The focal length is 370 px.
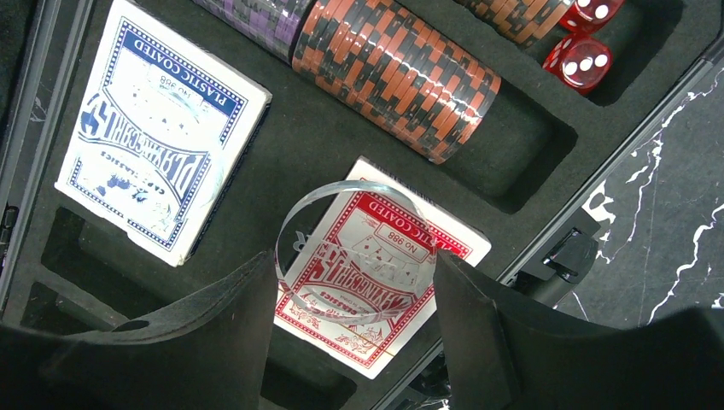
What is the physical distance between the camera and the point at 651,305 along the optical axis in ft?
0.712

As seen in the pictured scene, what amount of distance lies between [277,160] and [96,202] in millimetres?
86

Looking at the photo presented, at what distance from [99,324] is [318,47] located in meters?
0.221

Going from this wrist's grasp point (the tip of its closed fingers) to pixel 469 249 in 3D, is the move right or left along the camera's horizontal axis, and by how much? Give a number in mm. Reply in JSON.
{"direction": "right", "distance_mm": 46}

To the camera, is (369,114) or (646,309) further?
(646,309)

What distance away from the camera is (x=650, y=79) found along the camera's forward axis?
0.429 feet

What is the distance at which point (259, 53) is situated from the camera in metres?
0.140

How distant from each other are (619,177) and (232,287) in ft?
0.651

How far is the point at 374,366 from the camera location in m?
0.179

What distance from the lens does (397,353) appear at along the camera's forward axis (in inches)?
7.09

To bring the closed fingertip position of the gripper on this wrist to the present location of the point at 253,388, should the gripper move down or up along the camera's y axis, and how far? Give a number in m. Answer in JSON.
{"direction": "down", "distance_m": 0.034}

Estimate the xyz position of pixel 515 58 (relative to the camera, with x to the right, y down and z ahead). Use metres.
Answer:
(0.055, -0.054, 0.132)

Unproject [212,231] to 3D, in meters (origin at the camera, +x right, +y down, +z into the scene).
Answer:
(-0.069, 0.011, 0.169)

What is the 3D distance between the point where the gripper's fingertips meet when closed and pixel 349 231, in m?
0.011

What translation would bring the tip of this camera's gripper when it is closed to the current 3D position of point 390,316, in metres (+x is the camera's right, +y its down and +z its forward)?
(0.014, 0.029, 0.017)

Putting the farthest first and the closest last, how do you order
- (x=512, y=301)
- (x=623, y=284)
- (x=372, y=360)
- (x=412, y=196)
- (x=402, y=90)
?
(x=623, y=284), (x=372, y=360), (x=412, y=196), (x=402, y=90), (x=512, y=301)

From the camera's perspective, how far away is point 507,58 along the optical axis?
13.2 centimetres

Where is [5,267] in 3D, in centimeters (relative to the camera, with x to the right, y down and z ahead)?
(-18.6, 3.1, 19.1)

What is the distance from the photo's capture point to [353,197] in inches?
5.81

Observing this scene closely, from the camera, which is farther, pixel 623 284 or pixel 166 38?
pixel 623 284

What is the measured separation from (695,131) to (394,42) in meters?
0.168

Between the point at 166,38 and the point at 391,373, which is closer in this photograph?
the point at 166,38

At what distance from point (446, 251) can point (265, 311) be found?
6.9cm

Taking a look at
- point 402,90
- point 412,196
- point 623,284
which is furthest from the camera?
point 623,284

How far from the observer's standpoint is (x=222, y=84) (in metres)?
0.140

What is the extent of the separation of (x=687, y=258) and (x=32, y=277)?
356 mm

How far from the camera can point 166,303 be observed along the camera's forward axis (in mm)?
213
